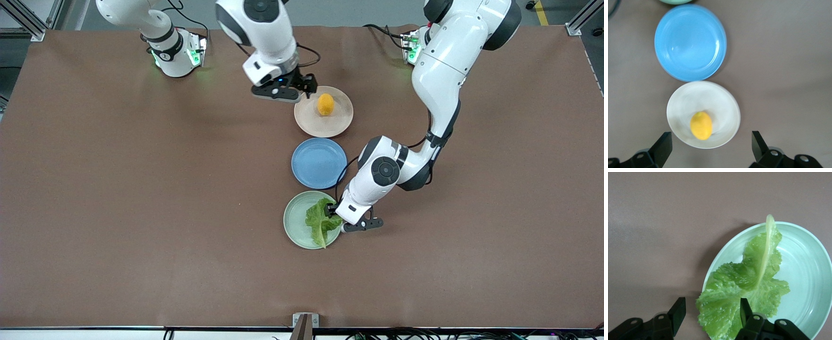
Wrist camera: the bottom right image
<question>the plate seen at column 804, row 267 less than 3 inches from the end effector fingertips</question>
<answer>No.</answer>
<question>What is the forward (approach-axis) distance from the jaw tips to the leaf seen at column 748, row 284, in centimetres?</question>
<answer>1.2 centimetres.</answer>
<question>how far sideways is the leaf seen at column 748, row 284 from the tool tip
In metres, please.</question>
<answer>0.045 metres to the right.</answer>
